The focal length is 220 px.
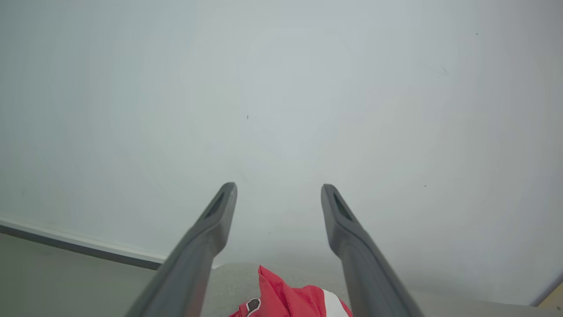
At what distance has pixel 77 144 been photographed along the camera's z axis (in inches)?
22.59

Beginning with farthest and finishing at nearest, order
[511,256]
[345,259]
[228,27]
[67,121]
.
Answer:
[511,256] → [67,121] → [228,27] → [345,259]

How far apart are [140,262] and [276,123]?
2.180 ft

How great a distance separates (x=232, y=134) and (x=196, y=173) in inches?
6.14

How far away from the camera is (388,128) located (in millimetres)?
523

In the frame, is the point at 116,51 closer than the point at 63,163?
Yes

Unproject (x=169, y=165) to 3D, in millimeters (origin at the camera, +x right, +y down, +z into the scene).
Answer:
(-305, -29, 589)

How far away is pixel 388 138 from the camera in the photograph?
1.746 ft

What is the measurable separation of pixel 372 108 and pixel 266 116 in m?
0.256

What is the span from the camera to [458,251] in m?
0.648

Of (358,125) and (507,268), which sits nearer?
(358,125)

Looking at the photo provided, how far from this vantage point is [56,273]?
0.643 m

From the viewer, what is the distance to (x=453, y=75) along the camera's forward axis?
46.8 centimetres

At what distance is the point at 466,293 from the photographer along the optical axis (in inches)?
28.09

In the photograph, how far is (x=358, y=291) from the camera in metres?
0.065

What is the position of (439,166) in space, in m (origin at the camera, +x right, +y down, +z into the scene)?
(0.419, -0.025, 0.550)

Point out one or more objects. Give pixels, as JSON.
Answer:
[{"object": "clothing", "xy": [290, 301]}]

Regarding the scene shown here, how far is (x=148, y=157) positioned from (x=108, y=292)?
45.5 cm
